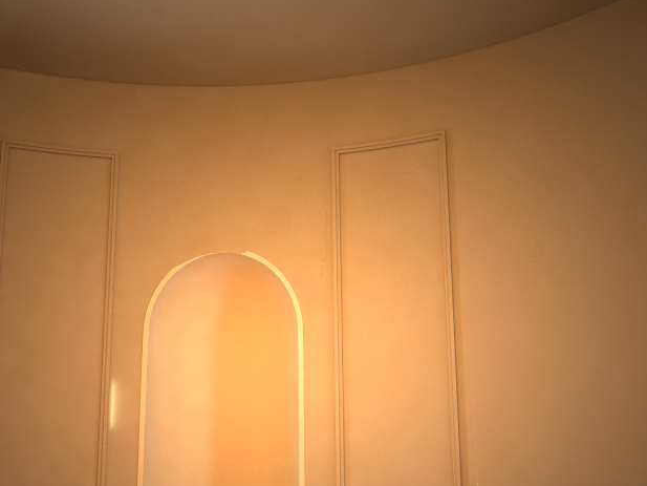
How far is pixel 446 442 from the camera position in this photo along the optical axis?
506cm

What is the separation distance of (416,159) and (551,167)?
816 millimetres

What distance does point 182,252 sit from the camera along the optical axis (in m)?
5.69

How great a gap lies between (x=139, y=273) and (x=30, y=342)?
764mm

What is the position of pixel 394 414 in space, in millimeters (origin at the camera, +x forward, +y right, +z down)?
(5212, 404, 967)

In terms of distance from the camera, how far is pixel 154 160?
19.3ft

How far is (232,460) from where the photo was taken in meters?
5.72

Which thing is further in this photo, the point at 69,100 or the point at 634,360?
the point at 69,100

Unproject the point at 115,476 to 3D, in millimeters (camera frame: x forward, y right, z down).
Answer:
(5194, -1190, 1330)

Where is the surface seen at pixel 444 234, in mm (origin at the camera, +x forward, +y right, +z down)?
(5432, 695, -44)

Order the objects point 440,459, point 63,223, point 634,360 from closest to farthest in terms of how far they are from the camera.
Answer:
point 634,360, point 440,459, point 63,223

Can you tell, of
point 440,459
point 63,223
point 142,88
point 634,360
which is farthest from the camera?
point 142,88

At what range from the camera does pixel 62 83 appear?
591 cm

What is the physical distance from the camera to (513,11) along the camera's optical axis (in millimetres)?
5357

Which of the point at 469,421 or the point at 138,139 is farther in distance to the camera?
the point at 138,139

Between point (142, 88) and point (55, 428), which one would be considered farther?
point (142, 88)

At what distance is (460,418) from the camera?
5073 mm

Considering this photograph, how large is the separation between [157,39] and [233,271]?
57.2 inches

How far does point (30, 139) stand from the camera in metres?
5.73

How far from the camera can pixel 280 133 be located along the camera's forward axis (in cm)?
594

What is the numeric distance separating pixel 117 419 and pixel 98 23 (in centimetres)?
226

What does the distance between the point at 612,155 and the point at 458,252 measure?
970 millimetres

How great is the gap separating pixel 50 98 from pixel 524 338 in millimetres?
3226
